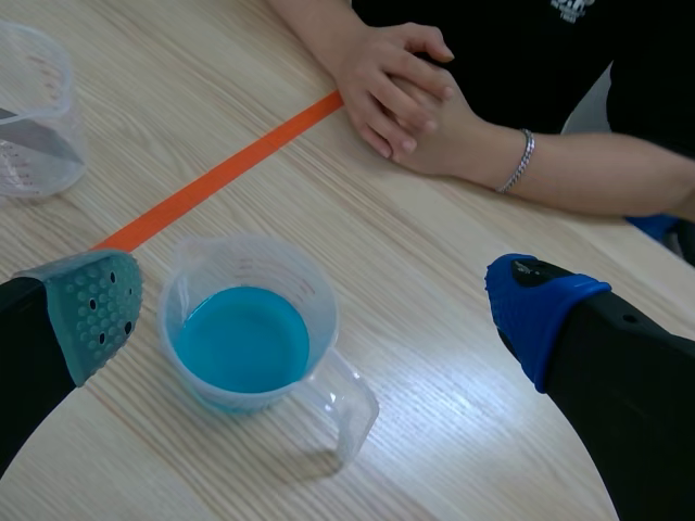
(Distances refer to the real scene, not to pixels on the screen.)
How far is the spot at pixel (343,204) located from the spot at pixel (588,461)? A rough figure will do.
Roughly 29cm

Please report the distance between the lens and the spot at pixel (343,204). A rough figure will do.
Roughly 39cm

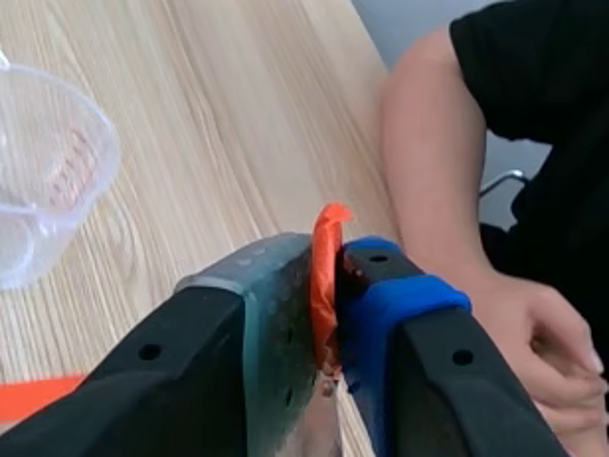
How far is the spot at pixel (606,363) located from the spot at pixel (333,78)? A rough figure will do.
Roughly 34cm

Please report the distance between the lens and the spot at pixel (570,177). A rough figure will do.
Roughly 62cm

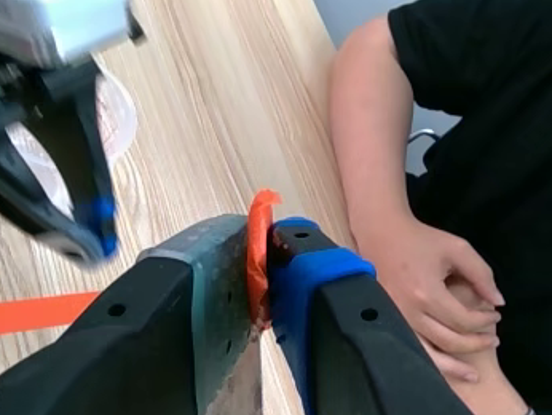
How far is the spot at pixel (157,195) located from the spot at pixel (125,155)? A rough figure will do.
Roughly 4cm

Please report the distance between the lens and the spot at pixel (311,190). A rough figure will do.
Roughly 60cm

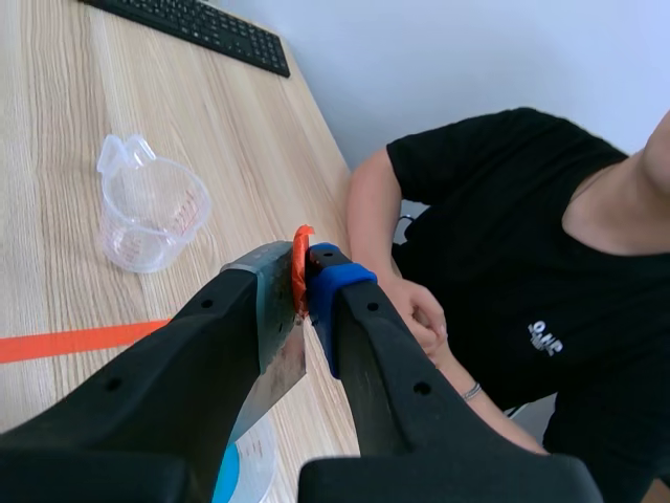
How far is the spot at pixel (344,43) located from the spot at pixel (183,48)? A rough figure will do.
Roughly 35cm

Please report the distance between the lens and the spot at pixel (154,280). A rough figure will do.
Roughly 41cm

